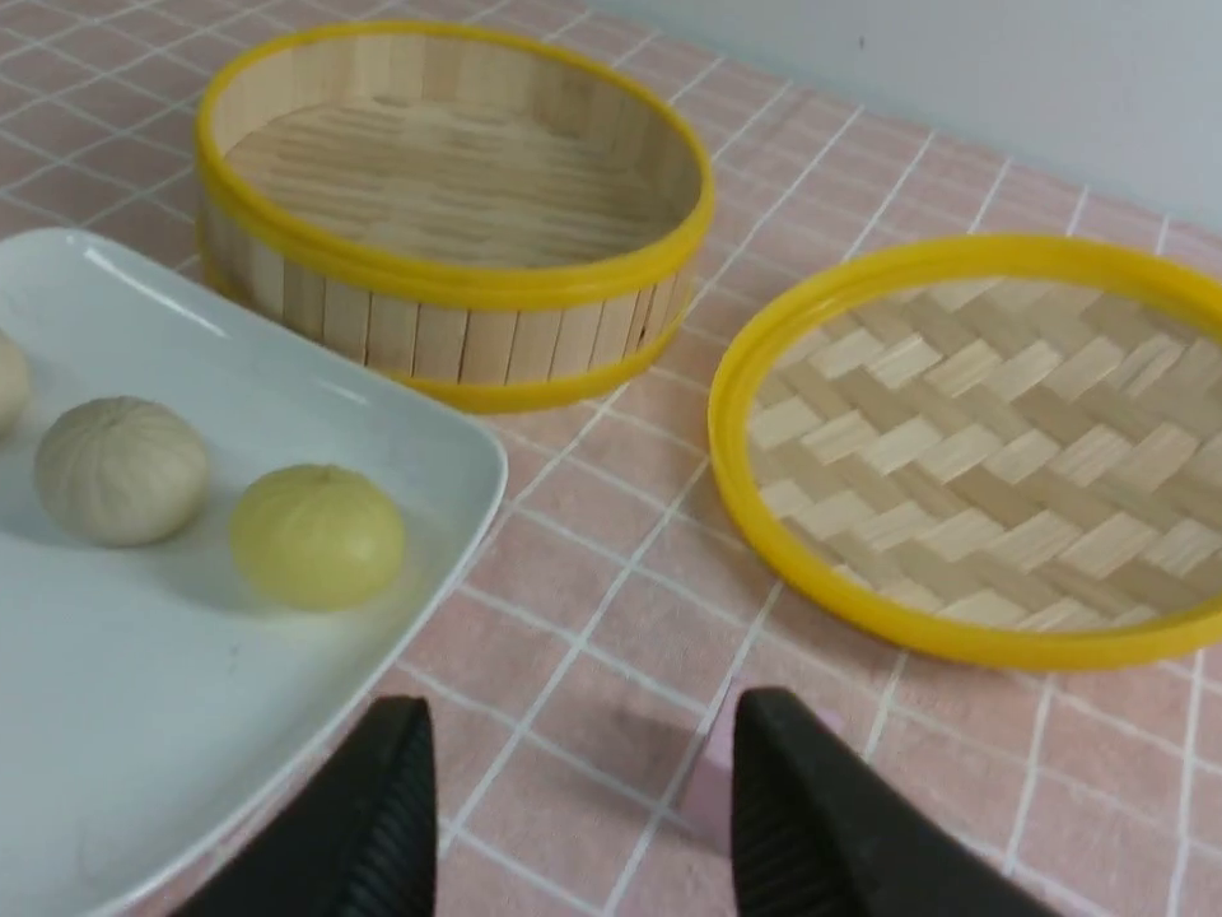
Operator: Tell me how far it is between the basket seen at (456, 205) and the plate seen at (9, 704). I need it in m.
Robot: 0.295 m
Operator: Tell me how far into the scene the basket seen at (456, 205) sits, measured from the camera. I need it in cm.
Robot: 52.8 cm
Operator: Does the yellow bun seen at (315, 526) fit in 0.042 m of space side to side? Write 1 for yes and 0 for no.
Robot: 0
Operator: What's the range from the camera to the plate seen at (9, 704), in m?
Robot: 0.334 m
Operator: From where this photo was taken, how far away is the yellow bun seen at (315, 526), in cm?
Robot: 35.0 cm
